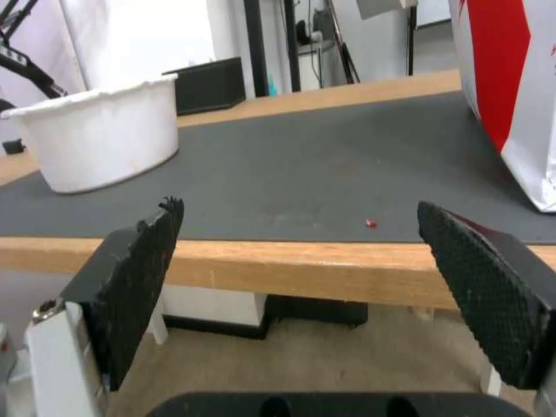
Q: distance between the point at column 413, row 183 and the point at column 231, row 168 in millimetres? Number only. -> 232
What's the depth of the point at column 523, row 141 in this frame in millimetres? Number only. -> 206
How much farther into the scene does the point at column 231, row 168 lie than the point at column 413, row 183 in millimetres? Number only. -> 110
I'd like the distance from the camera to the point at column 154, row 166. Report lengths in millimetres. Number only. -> 445
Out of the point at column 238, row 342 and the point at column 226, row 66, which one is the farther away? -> point at column 238, row 342
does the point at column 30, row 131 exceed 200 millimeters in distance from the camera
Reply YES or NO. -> YES
